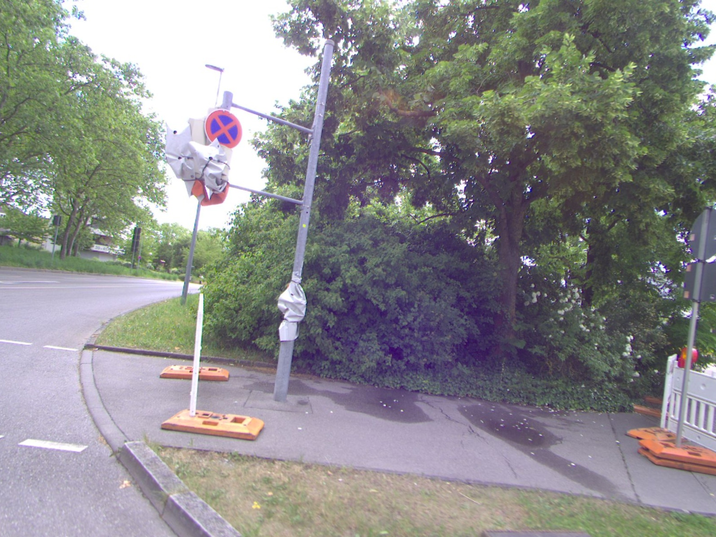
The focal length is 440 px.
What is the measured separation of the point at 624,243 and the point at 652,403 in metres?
4.32

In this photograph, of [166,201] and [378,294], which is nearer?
[378,294]

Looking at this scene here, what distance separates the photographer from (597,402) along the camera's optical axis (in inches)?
307

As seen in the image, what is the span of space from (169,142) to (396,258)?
3.90 meters

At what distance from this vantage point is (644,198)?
23.9ft

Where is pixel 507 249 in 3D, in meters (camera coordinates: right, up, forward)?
(3.14, 0.38, 9.27)

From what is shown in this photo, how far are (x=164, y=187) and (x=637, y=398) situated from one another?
35291mm

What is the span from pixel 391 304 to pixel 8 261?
2406 cm

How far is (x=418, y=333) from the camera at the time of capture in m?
7.45

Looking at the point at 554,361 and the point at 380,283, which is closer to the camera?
the point at 380,283

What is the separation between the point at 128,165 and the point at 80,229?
1208 centimetres

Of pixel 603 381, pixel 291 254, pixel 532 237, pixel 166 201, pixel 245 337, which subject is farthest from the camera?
pixel 166 201

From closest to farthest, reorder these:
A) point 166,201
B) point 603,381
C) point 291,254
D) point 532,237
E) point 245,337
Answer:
1. point 291,254
2. point 245,337
3. point 603,381
4. point 532,237
5. point 166,201

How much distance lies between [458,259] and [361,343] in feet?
10.1

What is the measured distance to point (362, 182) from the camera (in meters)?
9.66

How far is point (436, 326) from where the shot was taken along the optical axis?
764 cm

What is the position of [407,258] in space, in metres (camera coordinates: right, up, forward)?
(1.03, 0.19, 9.19)

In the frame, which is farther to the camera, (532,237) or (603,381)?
(532,237)

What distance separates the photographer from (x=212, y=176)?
442 centimetres

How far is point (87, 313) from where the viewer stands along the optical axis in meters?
11.2

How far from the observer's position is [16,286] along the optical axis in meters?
15.2

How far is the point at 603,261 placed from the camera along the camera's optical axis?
425 inches

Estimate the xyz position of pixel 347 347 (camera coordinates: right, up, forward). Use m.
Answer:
(-0.18, -1.31, 7.56)
